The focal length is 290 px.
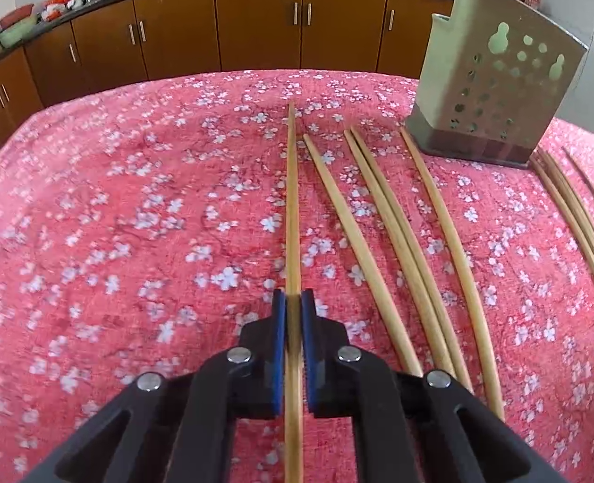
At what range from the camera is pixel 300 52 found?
1125mm

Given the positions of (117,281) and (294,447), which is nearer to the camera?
(294,447)

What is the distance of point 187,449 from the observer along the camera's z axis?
4.3 cm

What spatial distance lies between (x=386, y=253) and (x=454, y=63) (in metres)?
0.135

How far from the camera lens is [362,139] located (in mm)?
204

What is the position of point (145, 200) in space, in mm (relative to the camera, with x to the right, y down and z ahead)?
(-94, -25, 162)

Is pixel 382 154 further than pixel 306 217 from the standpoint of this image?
Yes

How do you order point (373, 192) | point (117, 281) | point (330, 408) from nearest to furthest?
point (330, 408) → point (117, 281) → point (373, 192)

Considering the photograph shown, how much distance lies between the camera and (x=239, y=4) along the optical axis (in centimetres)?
90.2

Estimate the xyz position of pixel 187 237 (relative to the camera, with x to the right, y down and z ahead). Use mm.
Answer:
(-59, -2, 148)

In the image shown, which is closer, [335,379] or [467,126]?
[335,379]

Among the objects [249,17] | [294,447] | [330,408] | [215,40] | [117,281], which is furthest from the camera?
[215,40]

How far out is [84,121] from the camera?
226 millimetres

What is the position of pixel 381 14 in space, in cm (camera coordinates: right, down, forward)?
(38.5, -100.5, 96.6)

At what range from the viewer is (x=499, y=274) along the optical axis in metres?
0.140

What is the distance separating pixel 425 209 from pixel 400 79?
21.3 centimetres

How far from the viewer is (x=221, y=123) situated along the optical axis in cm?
21.5

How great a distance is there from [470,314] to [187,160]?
0.652 feet

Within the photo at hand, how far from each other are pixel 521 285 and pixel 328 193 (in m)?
0.135

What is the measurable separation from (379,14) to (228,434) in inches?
56.82

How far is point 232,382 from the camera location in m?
0.068

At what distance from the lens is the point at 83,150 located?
0.193 m
